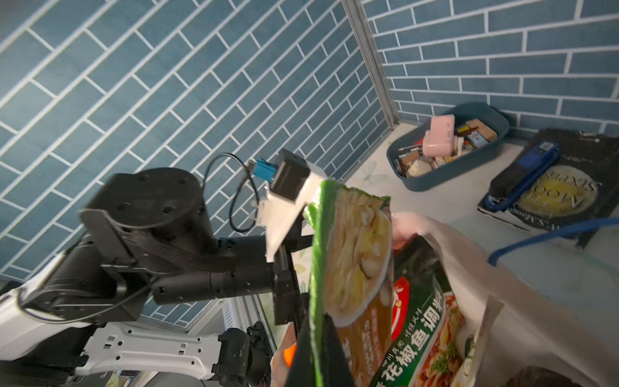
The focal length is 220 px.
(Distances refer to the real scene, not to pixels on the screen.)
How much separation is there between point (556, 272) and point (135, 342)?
2.197 feet

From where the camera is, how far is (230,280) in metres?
0.20

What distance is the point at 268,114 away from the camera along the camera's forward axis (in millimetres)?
587

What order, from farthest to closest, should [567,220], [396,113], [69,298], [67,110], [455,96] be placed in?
[396,113] → [455,96] → [67,110] → [567,220] → [69,298]

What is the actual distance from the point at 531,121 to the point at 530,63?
12.1 centimetres

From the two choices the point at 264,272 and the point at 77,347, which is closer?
the point at 264,272

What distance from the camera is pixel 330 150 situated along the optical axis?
73.0 cm

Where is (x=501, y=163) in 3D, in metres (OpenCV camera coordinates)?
(0.419, -0.078, 0.481)

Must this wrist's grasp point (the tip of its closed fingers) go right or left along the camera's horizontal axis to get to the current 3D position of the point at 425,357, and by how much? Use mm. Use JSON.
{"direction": "right", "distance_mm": 117}

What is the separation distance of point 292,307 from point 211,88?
0.50 metres

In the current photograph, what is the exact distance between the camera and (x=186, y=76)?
1.543ft

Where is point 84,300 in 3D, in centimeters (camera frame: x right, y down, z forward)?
(-17.9, 7.4, 17.1)

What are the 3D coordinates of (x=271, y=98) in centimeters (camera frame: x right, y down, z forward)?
(-10.7, -25.2, 57.4)

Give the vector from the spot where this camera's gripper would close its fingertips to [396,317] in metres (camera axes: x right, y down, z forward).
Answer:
(0.087, 0.063, 0.131)

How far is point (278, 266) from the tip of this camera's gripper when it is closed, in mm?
104

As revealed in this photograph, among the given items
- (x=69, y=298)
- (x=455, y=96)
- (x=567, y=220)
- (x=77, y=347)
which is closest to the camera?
(x=69, y=298)

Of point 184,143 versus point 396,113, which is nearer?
point 184,143

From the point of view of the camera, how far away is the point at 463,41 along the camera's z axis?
0.45 m

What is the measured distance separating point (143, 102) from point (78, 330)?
0.39 metres

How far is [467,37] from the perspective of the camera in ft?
1.45

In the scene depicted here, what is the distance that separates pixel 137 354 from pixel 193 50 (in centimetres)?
53.3

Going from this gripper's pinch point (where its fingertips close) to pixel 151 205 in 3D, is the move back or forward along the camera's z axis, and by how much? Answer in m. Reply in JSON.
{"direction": "forward", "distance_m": 0.048}

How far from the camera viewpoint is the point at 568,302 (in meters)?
0.32

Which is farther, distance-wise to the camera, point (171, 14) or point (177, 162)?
point (177, 162)

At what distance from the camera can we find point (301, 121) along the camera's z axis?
25.26 inches

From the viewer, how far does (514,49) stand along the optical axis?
1.303 feet

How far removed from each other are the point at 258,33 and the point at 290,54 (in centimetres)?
8.8
